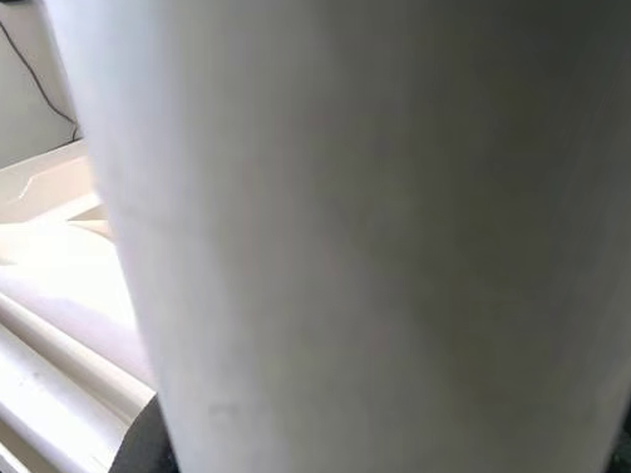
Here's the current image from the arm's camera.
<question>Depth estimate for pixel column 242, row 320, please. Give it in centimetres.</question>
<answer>4.8</answer>
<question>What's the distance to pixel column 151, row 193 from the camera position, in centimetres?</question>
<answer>4.7</answer>
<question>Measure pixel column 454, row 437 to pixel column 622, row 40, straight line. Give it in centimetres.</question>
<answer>3.8</answer>
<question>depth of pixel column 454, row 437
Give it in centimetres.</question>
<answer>5.1</answer>
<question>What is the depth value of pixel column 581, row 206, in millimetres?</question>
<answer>44</answer>
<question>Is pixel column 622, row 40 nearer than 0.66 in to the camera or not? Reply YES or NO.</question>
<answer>NO.</answer>
